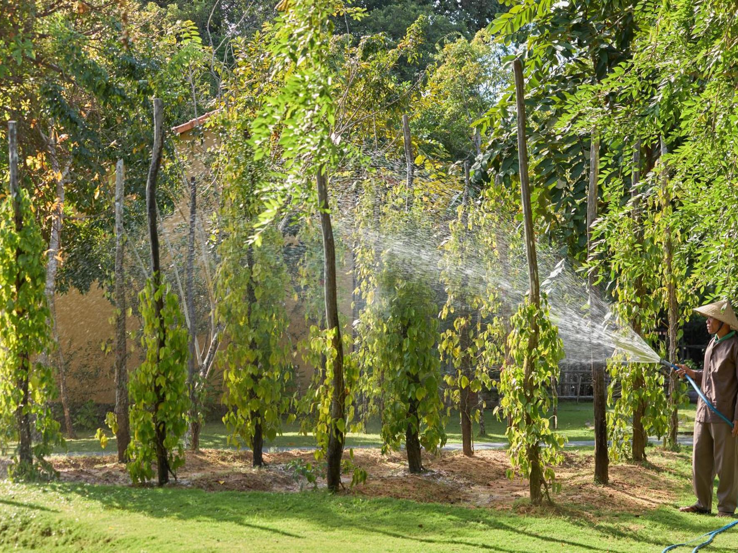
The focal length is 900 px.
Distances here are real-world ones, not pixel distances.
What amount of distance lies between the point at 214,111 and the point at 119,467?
193 inches

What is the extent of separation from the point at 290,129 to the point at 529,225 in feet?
6.53

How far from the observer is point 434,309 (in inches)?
375

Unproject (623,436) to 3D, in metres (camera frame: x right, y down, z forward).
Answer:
(2.65, 1.67, 9.36)

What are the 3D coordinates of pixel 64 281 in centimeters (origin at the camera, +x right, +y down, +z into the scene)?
(-500, 8, 1485)

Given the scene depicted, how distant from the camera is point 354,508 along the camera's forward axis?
6.97m

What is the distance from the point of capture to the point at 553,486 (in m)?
7.06

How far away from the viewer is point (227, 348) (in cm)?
942

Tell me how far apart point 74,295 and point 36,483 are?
9.58m

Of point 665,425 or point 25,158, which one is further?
point 25,158

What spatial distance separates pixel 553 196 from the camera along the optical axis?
35.7 ft

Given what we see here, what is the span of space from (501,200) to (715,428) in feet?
16.8

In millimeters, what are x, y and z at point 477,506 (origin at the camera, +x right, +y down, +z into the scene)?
(904, 1922, 7499)

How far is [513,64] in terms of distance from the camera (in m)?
7.33

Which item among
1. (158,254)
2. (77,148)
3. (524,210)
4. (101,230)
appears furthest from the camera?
(101,230)

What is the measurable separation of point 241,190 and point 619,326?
13.8ft

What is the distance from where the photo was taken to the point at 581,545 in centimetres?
591

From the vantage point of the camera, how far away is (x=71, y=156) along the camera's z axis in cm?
1240

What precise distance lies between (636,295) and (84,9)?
28.6ft

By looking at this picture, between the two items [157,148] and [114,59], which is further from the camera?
[114,59]

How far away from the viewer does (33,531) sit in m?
6.28

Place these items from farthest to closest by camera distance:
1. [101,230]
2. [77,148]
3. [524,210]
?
[101,230]
[77,148]
[524,210]
